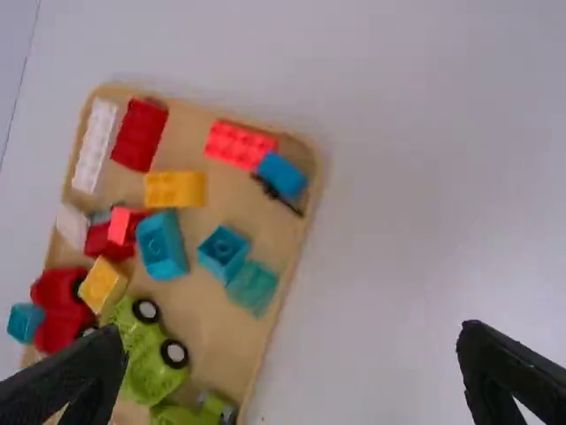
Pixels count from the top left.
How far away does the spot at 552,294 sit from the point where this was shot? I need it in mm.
Roughly 230 millimeters.
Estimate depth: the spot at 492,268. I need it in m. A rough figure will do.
0.24 meters from the camera.
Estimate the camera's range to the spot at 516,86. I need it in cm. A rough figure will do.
It's roughly 24 centimeters from the lens.
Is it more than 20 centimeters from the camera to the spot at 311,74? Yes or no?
Yes
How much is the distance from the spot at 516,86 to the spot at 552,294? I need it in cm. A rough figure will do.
14 centimeters or so.
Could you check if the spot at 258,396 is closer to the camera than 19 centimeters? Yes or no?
No
